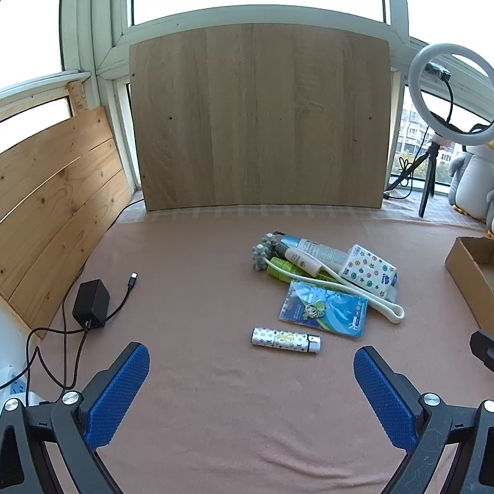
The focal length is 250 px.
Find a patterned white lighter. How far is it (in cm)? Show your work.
Pixel: (285, 340)
Edge pixels: (251, 335), (320, 345)
Size in pixels = sqrt((320 - 251)^2 + (345 - 335)^2) = 70 px
Real size: about 8.1 cm
Distance = focal length * real size / size in pixels = 250 * 8.1 / 70 = 28.9 cm
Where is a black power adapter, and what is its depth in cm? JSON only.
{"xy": [91, 304], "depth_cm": 28.3}
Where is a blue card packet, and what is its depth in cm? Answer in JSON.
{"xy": [325, 310], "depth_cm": 30.2}
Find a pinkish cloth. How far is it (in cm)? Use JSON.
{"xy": [211, 400], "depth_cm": 23.6}
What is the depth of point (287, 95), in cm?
38.4
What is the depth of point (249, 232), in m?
0.444
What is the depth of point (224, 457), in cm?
19.1
